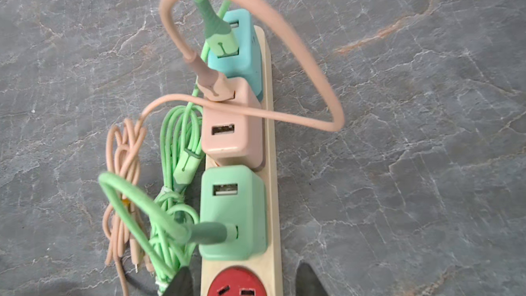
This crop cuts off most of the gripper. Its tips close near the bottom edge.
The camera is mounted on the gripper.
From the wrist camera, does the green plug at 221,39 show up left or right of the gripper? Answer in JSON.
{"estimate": "left"}
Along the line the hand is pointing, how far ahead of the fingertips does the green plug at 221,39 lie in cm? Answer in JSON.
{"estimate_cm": 8.3}
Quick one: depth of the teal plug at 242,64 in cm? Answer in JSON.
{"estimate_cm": 14.9}
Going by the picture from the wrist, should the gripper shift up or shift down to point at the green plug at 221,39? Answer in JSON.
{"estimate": "up"}
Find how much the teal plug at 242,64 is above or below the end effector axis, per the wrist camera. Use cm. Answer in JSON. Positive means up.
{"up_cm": 5.2}
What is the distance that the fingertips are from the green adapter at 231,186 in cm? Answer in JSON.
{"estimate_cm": 5.6}
